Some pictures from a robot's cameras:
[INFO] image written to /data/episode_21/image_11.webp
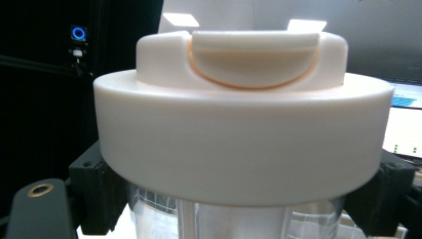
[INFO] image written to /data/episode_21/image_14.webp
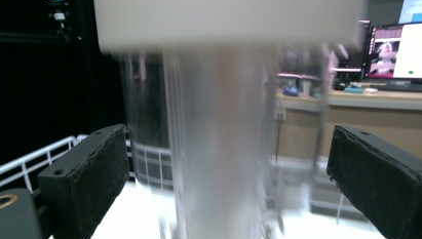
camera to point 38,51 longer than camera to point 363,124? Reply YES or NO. NO
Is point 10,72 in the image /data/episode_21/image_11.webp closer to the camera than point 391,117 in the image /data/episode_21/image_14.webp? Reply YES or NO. YES
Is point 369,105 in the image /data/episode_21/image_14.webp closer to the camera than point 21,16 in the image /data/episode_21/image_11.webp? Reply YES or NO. NO
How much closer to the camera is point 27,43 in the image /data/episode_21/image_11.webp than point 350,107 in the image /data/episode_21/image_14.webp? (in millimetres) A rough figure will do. 304 millimetres
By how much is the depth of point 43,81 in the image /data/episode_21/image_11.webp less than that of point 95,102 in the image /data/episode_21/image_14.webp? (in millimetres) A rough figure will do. 161 millimetres
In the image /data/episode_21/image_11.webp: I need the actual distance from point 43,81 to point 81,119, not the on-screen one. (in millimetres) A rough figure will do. 282 millimetres
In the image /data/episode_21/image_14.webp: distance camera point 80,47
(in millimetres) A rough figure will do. 1145 millimetres
